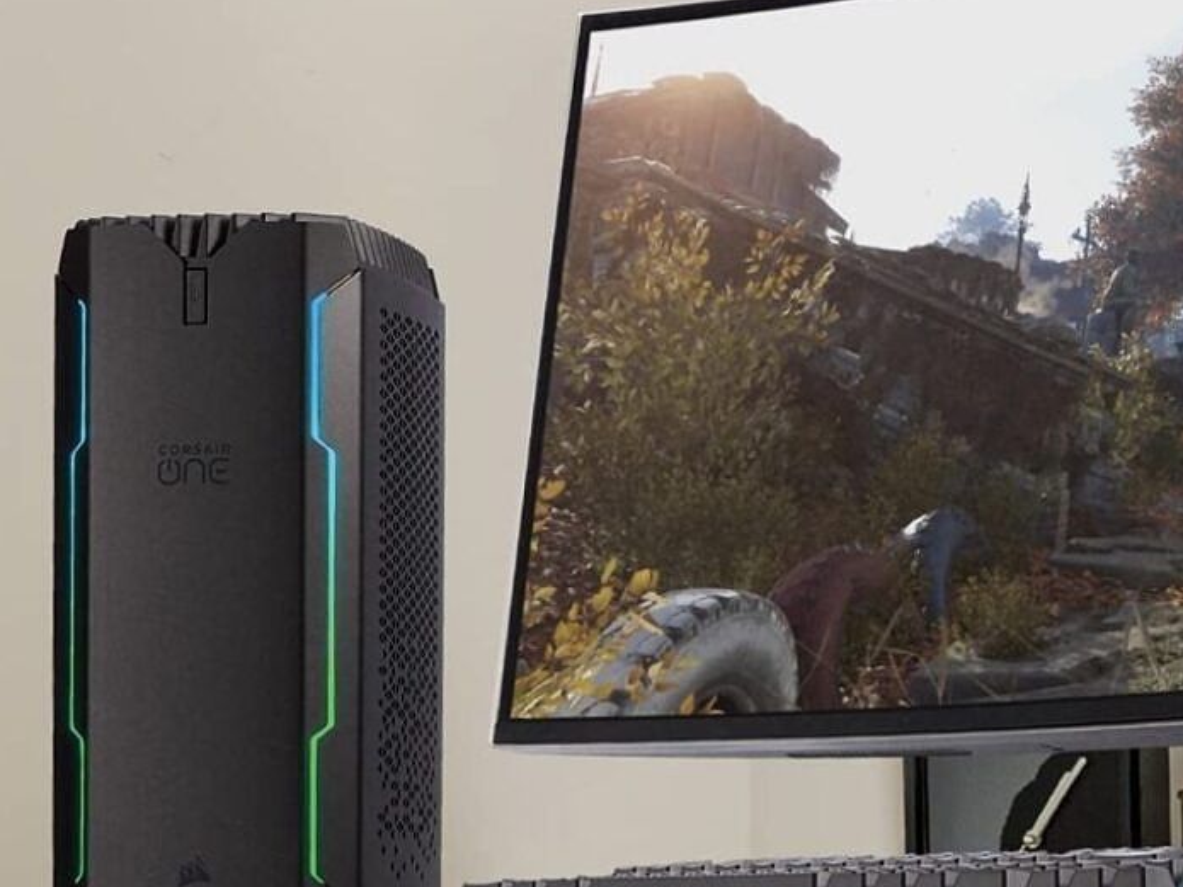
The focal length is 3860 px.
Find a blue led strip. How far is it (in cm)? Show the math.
Location: (332, 574)
Endpoints: (322, 291), (322, 882)
Span in the image = 882 - 291 = 591 px
Actual span ~ 29.3 cm
Depth = focal length * actual span / span in the image = 3860 * 29.3 / 591 = 191.4 cm
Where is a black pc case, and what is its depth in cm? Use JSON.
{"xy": [247, 591], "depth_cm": 187.7}
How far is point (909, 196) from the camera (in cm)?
209.0
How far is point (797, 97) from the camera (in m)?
2.134
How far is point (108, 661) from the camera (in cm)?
188.0
